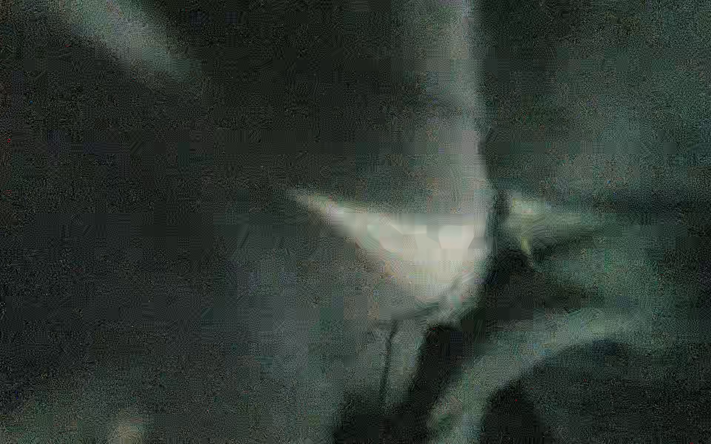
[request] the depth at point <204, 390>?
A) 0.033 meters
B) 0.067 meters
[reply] B)
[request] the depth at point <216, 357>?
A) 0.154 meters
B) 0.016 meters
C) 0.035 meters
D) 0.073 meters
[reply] D)
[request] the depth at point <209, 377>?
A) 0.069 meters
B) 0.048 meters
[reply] A)
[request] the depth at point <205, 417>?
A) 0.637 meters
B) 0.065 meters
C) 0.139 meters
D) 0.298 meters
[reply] B)
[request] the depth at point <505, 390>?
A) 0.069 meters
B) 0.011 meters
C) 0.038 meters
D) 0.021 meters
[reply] A)
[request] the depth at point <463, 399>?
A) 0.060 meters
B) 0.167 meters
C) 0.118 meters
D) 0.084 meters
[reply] D)
